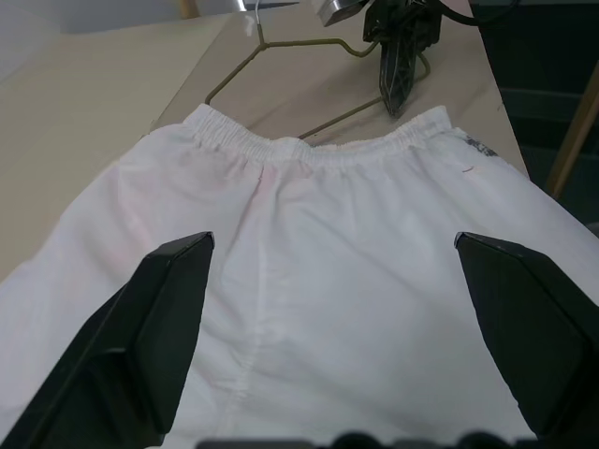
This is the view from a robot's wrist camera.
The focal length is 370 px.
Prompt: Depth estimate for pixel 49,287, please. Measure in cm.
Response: 26.9 centimetres.

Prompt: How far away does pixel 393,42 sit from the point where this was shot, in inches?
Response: 13.1 inches.

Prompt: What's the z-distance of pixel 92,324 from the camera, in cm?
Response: Roughly 6.6 centimetres.

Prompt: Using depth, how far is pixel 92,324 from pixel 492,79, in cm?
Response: About 42.0 centimetres.

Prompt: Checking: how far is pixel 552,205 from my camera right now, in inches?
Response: Close to 9.1 inches.

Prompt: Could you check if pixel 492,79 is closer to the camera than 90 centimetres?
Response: yes

